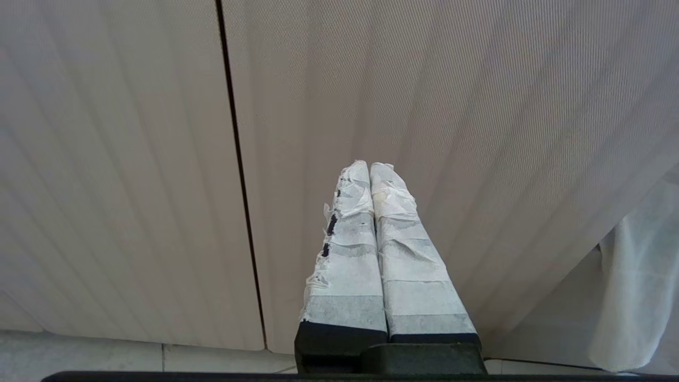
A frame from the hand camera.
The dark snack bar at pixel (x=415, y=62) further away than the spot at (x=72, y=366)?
No dark snack bar in view, so I can't say.
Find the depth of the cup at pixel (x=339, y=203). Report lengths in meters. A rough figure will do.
The camera can't see the cup from here.
